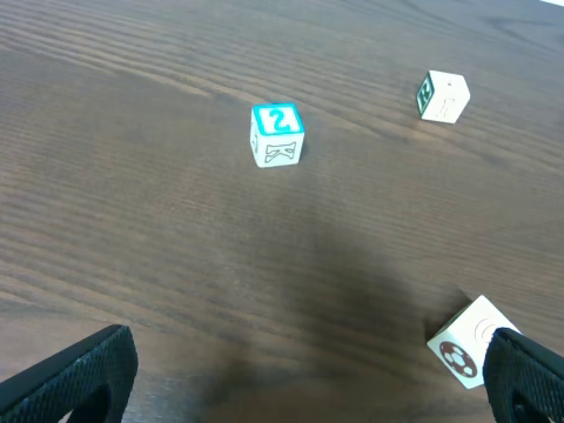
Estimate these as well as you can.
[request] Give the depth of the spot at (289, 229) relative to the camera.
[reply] 0.238 metres.
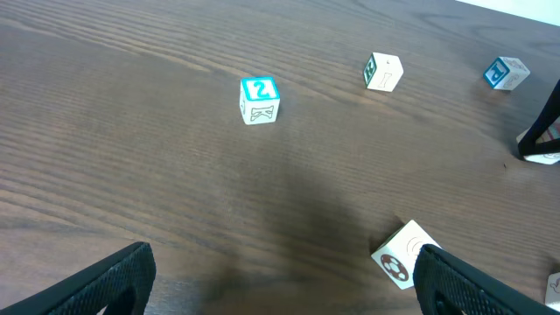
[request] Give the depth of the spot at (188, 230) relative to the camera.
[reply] 0.200 metres.
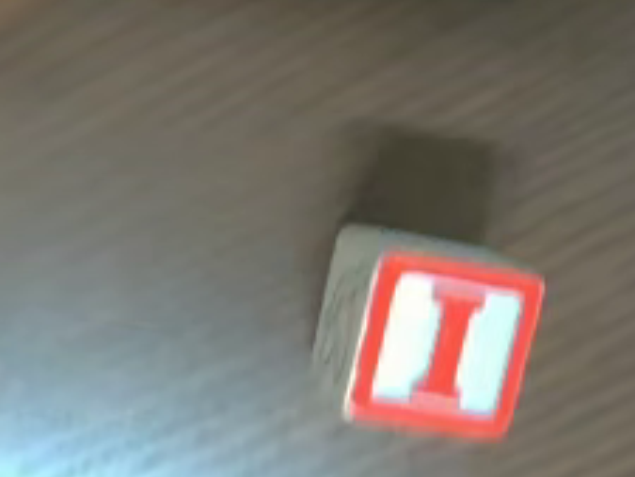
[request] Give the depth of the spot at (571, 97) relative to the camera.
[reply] 0.193 metres.
